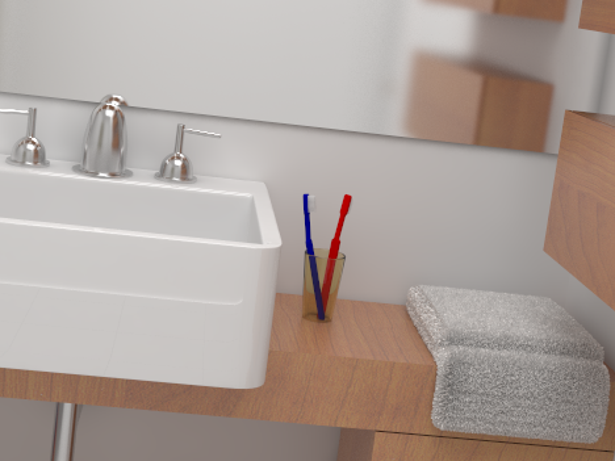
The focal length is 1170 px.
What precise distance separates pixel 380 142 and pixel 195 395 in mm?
626

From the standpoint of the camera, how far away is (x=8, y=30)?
2.13 metres

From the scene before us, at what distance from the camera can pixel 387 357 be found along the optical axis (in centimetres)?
198

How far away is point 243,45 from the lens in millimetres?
2176

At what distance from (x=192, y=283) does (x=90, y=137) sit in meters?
0.50

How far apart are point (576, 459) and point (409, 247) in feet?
1.69

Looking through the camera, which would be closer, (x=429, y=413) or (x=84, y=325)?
(x=84, y=325)

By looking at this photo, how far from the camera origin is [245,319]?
173 cm

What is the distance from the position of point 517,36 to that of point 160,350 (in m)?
0.96

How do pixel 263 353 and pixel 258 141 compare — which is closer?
pixel 263 353

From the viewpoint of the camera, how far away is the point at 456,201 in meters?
2.29

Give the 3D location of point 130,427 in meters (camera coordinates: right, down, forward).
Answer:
(-0.35, 0.39, 2.34)

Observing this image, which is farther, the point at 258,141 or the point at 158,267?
the point at 258,141

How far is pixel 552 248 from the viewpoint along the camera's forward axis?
1953mm

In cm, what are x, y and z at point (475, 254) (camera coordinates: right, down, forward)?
(33, 5, 232)

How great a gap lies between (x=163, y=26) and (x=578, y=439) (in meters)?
1.04

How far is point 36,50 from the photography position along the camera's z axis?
215 cm

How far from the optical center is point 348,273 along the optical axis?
2.30m

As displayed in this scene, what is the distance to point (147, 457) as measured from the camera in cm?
235

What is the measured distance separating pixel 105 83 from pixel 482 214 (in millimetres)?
774

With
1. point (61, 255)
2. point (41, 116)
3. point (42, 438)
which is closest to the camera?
point (61, 255)

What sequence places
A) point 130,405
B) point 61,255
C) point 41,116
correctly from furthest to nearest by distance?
point 41,116 → point 130,405 → point 61,255

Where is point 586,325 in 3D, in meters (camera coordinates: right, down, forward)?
(0.53, 0.18, 2.23)
